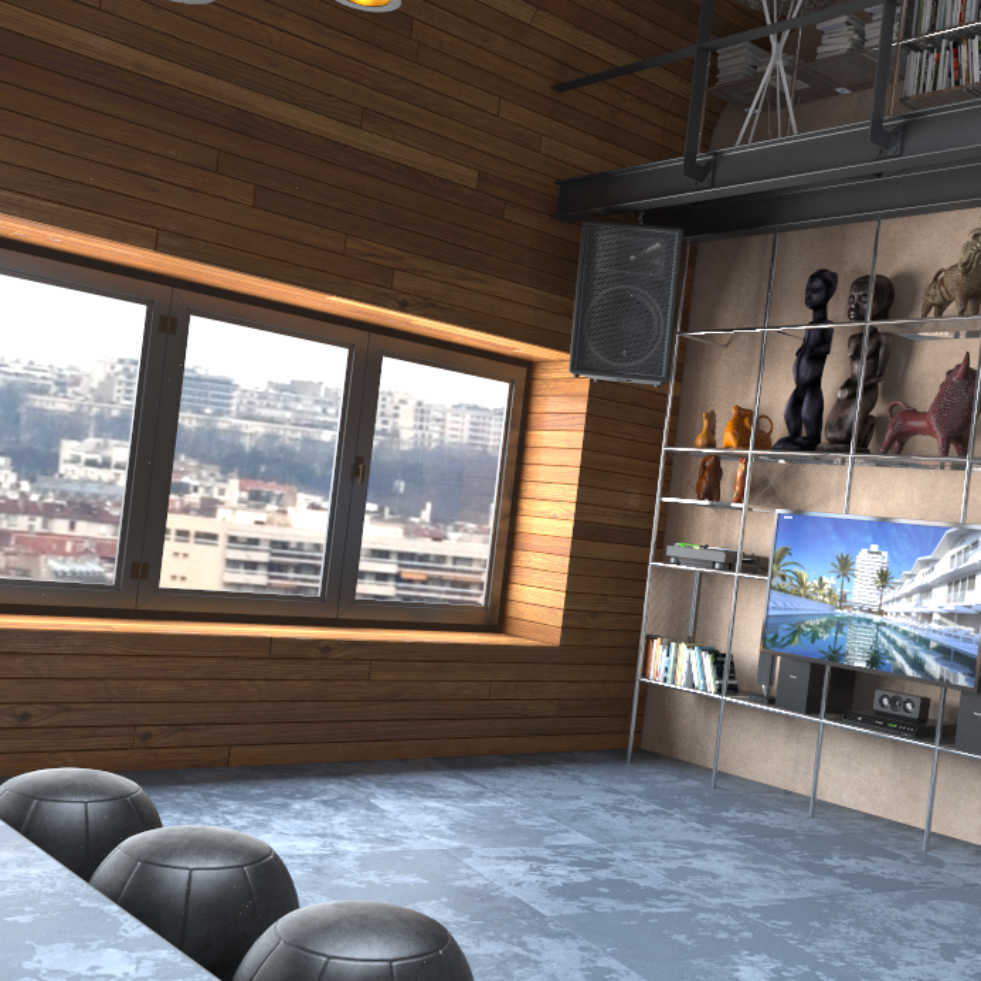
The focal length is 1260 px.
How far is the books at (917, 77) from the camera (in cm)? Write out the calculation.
Endpoints: (921, 51), (915, 95)
Actual size ~ 19.6 cm
Size in pixels = sqrt((921 - 915)**2 + (95 - 51)**2) = 44 px
Distance from the camera = focal length * actual size / size in pixels = 1260 * 19.6 / 44 = 561.3 cm
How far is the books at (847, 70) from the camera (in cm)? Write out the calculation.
Endpoints: (816, 71), (876, 61)
Actual size ~ 27.7 cm
Size in pixels = sqrt((876 - 816)**2 + (71 - 61)**2) = 61 px
Distance from the camera = focal length * actual size / size in pixels = 1260 * 27.7 / 61 = 572.2 cm
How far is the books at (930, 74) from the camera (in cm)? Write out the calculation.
Endpoints: (931, 48), (927, 92)
Actual size ~ 19.3 cm
Size in pixels = sqrt((931 - 927)**2 + (92 - 48)**2) = 44 px
Distance from the camera = focal length * actual size / size in pixels = 1260 * 19.3 / 44 = 552.7 cm
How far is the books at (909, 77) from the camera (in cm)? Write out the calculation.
Endpoints: (912, 52), (908, 97)
Actual size ~ 20.0 cm
Size in pixels = sqrt((912 - 908)**2 + (97 - 52)**2) = 45 px
Distance from the camera = focal length * actual size / size in pixels = 1260 * 20.0 / 45 = 560.0 cm
